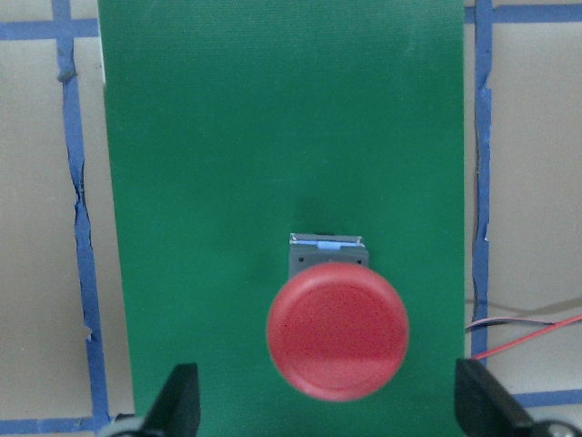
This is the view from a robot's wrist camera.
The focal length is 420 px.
Distance from camera: which is greater, the spot at (179, 314) or the spot at (34, 351)?
That would be the spot at (34, 351).
How far away from the viewer does the spot at (62, 290) sit (millimeters)?
I'd say 253 millimeters.
Report the depth value at the spot at (98, 300). (in millimeters)
That's 254 millimeters.
From this vantage point, how far off is the spot at (266, 218) (millimeters)?
About 179 millimeters.
I need to know: is the spot at (105, 125) nearer the camera than the spot at (345, 212) is?
no
Distance of the spot at (266, 218) relative to the spot at (179, 314) (millimeters)?
Just about 57 millimeters.
